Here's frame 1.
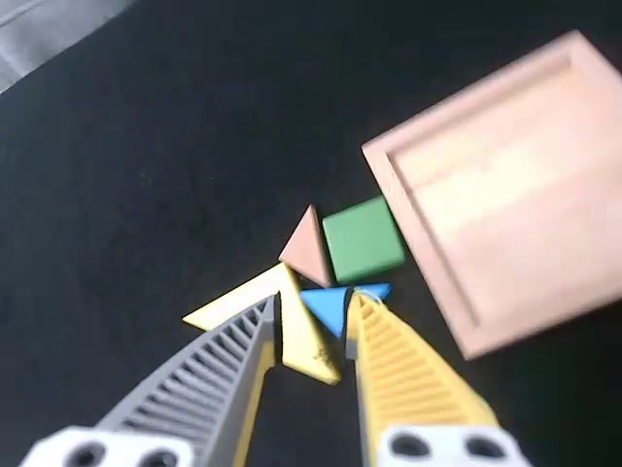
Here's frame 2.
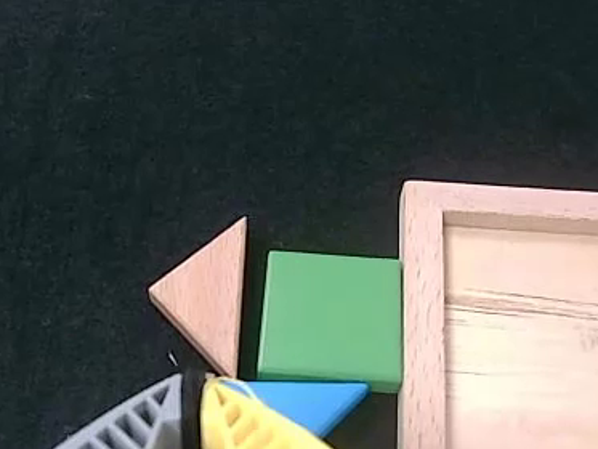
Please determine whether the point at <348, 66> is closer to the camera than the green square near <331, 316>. nope
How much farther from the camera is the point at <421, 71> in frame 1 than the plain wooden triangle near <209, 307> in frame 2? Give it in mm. 64 mm
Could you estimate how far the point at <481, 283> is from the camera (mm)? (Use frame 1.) ~204 mm
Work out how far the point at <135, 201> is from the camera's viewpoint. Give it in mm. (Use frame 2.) ~209 mm
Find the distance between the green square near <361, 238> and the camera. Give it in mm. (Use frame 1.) ~230 mm
